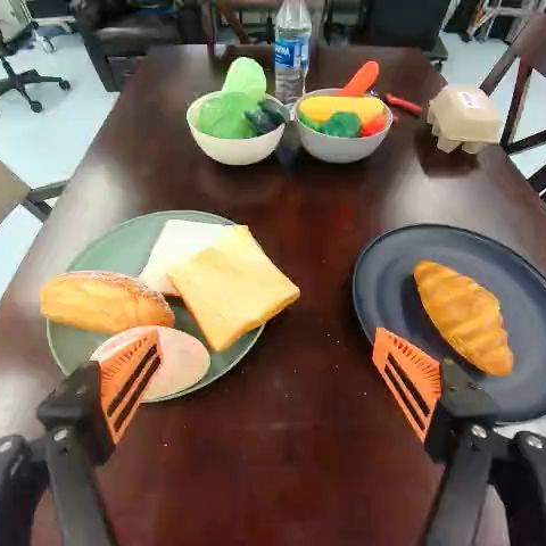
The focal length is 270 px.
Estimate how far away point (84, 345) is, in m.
0.295
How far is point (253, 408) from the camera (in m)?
0.271
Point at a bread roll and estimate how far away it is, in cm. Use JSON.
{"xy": [106, 302], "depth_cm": 26.8}
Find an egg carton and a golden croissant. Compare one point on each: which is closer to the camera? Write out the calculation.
Egg carton: at (463, 117), depth ≈ 45.9 cm
Golden croissant: at (463, 315), depth ≈ 28.6 cm
Compare the depths: 28.6 < 45.9
Answer: golden croissant
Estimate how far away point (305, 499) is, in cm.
23.2
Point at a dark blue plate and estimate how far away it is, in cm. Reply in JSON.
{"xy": [381, 276], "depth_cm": 35.1}
